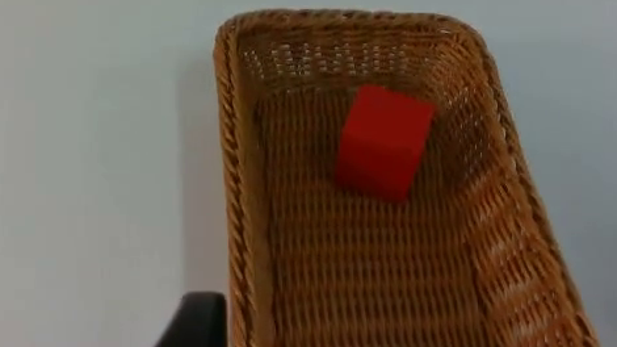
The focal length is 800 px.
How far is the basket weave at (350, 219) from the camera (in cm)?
46.9
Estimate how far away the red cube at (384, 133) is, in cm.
50.5
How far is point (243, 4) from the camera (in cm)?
65.4
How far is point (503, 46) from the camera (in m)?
0.642
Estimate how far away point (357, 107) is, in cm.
50.2
